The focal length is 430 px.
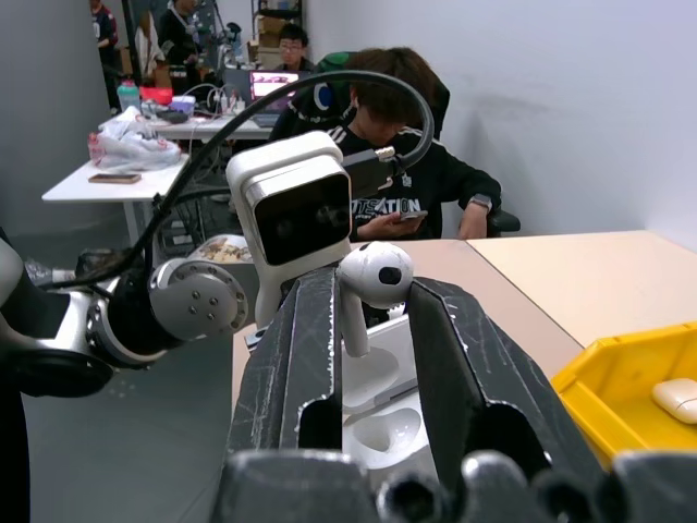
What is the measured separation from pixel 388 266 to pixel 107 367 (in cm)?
27.3

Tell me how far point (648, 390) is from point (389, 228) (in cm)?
72.2

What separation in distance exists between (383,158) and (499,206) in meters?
1.03

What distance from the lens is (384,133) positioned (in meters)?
1.11

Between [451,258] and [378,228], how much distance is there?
41.0 cm

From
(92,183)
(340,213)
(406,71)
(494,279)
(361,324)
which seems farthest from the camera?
(92,183)

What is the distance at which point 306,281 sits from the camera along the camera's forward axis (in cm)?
8.7

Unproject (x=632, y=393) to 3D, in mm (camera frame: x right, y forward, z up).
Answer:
(267, 393, -123)

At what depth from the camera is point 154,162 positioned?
4.862 ft

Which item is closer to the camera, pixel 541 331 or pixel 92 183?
pixel 541 331

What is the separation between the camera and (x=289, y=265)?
0.19 m

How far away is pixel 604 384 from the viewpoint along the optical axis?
376 mm

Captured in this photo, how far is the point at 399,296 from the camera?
3.87 inches

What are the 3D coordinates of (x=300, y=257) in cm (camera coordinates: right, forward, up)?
(-1.9, 18.5, 0.1)

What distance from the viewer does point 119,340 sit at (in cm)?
28.3

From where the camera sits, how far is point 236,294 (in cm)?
26.0

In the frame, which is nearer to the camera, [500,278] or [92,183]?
[500,278]

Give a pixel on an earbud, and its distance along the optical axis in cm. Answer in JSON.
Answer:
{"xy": [375, 278], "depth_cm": 9.7}
